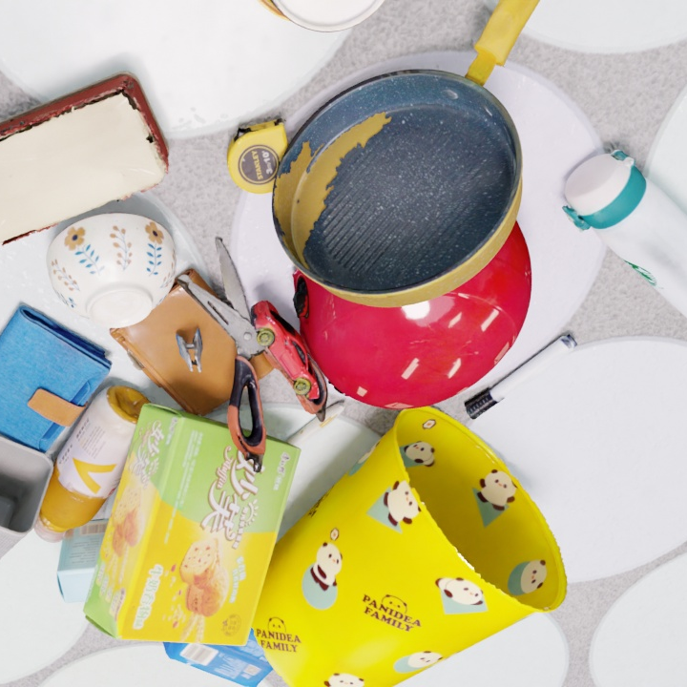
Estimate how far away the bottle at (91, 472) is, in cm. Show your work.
Edges: (116, 385), (59, 540)
Actual size ≈ 16.7 cm
Size in the image = √((116 − 59)² + (540 − 385)²) = 165 px
Focal length ≈ 880 px
Depth = focal length × actual size ÷ size in the image = 880 × 16.7 ÷ 165 = 89.1 cm
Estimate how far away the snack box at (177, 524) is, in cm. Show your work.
Edges: (219, 422), (158, 641)
Actual size ≈ 21.9 cm
Size in the image = √((219 − 158)² + (641 − 422)²) = 227 px
Depth = focal length × actual size ÷ size in the image = 880 × 21.9 ÷ 227 = 84.9 cm
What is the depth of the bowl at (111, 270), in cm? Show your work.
Edges: (47, 265), (176, 265)
Actual size ≈ 11.2 cm
Size in the image = 176 − 47 = 129 px
Depth = focal length × actual size ÷ size in the image = 880 × 11.2 ÷ 129 = 76.4 cm
